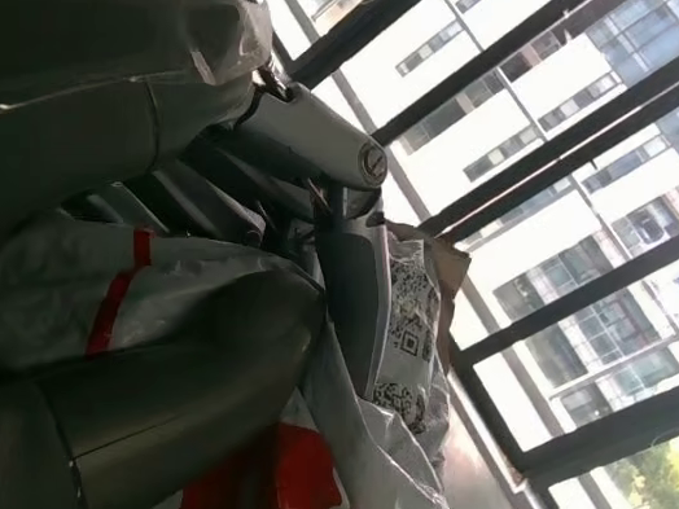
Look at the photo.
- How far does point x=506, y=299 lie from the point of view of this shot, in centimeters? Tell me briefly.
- Point x=506, y=299 has a depth from the camera of 248.4 centimeters.
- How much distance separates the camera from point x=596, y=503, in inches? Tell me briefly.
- The distance between the lens and point x=596, y=503 is 95.2 inches.
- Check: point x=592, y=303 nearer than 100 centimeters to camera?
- no
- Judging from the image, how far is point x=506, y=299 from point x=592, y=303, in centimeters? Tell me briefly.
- The distance separating point x=506, y=299 and point x=592, y=303 is roughly 34.8 centimeters.
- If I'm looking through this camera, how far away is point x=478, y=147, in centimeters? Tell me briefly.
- The estimated depth of point x=478, y=147 from the camera is 246.6 centimeters.
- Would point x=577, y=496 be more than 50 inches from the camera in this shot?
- yes
